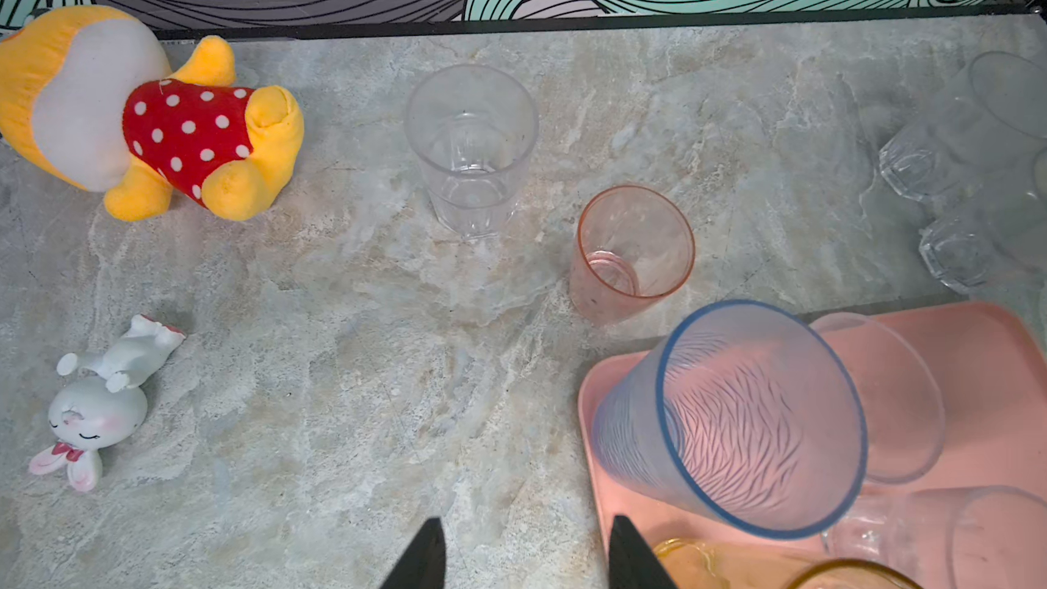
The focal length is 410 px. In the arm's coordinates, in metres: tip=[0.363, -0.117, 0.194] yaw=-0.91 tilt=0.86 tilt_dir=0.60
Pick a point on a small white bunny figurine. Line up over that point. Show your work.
Small white bunny figurine: at (97, 408)
Spot straight below the gripper: (500, 499)
Offset right in the picture ~ -0.233 m
Offset up in the picture ~ 0.048 m
Picture right, in the arm's axes = (cos(yaw), sin(yaw)) = (cos(-0.91), sin(-0.91)) = (0.614, -0.790)
Picture up, in the arm's axes = (-sin(yaw), cos(yaw)) = (0.790, 0.614)
Move = offset right * picture right + offset up * picture up = -0.233 * (0.614, -0.790) + 0.048 * (0.790, 0.614) = (-0.105, 0.214) m
New position = tip + move = (0.363, -0.117) + (-0.105, 0.214) = (0.258, 0.097) m
Length of the move = sqrt((-0.105)**2 + 0.214**2) = 0.238 m
Already lined up (within 0.02 m)? 0.238 >= 0.02, so no
